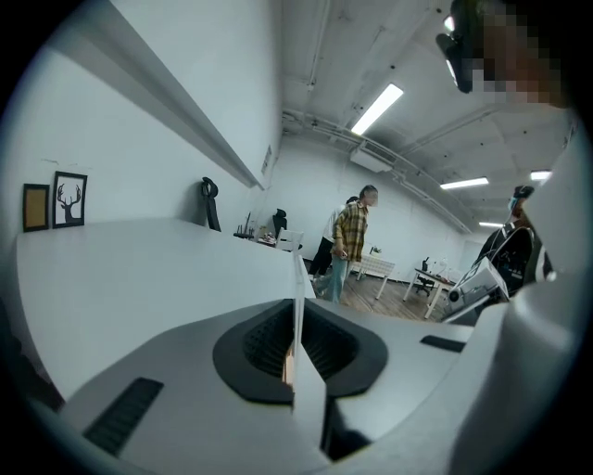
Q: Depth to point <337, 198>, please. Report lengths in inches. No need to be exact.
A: 128 in
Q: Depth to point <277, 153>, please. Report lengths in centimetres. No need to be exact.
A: 294 cm
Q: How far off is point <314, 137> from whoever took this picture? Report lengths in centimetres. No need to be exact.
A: 301 cm
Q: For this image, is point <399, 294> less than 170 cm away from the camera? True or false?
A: false
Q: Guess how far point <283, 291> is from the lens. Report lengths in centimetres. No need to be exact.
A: 45 cm
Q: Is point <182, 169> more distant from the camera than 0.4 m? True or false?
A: true
